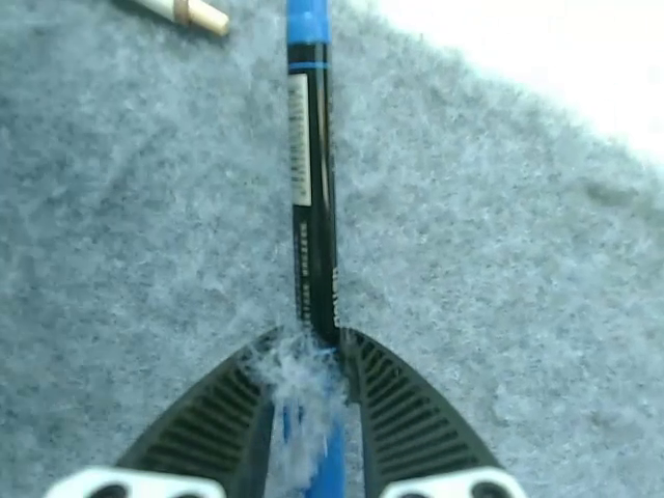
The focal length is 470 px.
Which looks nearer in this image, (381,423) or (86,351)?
(381,423)

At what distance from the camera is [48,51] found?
13.5 centimetres

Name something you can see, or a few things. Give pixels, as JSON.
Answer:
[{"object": "cream pencil", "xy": [188, 11]}]

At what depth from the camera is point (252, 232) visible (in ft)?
0.485

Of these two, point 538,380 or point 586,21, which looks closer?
point 586,21

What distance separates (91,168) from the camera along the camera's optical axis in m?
0.142

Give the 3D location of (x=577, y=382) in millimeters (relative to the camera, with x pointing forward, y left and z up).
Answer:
(163, -81, -46)

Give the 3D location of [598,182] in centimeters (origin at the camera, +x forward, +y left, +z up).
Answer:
(15.1, -8.2, 2.2)

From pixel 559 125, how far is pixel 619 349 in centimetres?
8.0

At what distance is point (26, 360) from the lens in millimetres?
151

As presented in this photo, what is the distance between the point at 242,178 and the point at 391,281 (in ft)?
0.190

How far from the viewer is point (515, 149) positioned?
0.485 feet

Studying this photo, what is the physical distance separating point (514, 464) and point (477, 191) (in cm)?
9.9

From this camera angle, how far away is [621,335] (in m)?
0.161

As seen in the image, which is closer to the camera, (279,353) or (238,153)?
(279,353)

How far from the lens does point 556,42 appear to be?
0.143 metres

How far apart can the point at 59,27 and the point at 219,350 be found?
0.107 metres

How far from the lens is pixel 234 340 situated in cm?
15.4
